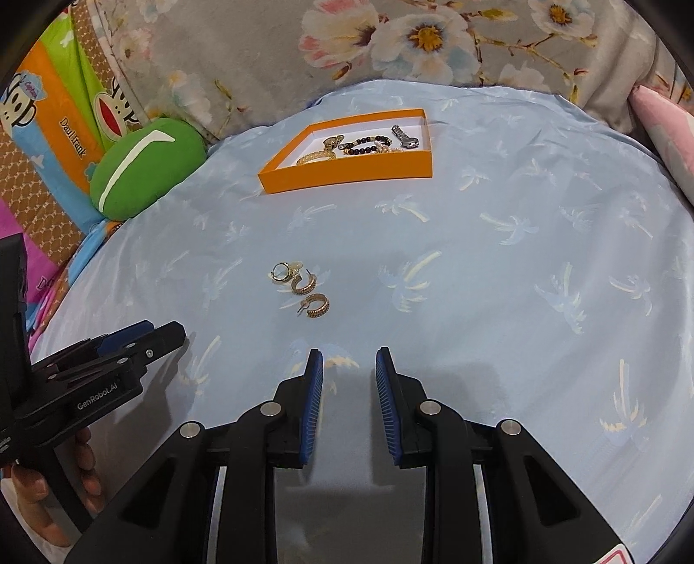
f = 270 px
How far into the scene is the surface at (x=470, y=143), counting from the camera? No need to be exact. 30 centimeters
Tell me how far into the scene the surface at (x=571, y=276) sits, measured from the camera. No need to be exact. 14 centimeters
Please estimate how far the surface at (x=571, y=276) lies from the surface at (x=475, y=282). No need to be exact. 7 centimeters
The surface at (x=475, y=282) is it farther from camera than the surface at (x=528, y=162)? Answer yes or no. no
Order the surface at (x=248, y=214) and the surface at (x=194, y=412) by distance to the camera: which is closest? the surface at (x=194, y=412)
